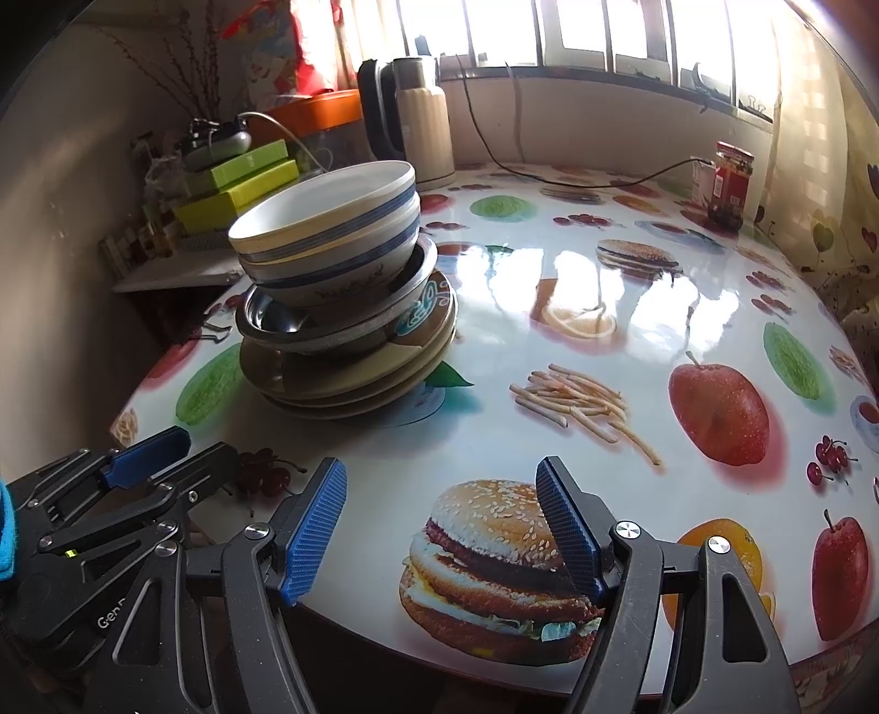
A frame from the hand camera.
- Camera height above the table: 15 cm.
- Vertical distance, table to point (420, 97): 16 cm.
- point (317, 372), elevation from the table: 3 cm.
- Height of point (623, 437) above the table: 0 cm.
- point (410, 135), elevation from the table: 10 cm.
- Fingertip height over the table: 3 cm.
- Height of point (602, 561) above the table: 6 cm.
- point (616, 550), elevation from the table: 6 cm.
